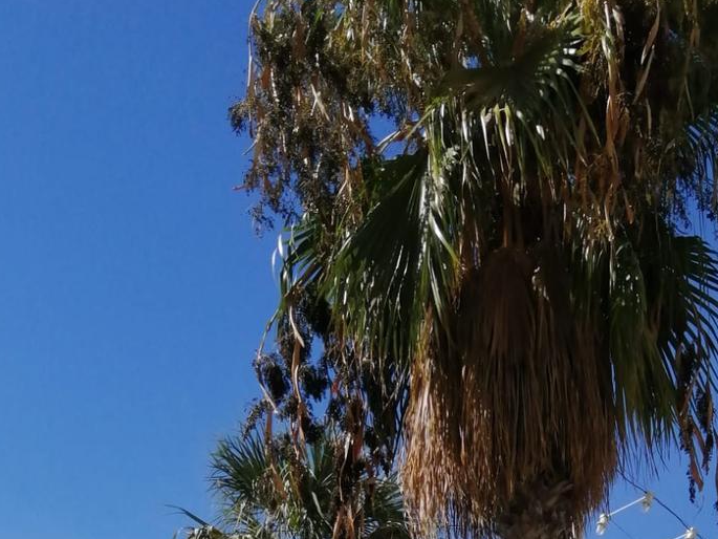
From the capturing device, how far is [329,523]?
43.7 feet

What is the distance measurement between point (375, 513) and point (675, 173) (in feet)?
21.9

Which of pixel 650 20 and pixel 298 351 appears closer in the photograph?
pixel 650 20

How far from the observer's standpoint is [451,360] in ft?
26.9

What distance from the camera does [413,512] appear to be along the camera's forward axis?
8.27 m

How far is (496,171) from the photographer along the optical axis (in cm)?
842

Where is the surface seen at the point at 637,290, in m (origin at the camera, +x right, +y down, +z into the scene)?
(1.67, 0.13, 7.99)

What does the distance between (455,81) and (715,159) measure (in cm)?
173

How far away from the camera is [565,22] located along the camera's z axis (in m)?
8.22

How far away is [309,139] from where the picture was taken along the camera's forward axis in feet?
30.9

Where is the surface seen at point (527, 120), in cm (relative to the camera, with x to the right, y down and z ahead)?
(98, -87, 776)

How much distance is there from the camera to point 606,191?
7.58m

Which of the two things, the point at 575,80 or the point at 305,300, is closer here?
the point at 575,80

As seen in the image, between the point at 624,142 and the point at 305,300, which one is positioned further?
the point at 305,300

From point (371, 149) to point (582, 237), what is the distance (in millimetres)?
1772

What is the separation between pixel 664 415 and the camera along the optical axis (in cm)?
812

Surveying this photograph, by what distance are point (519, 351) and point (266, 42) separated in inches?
121

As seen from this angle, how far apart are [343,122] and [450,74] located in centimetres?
112

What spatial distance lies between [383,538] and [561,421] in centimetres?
608

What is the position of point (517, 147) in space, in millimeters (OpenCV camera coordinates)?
(939, -724, 7935)

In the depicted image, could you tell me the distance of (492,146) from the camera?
8.21 meters
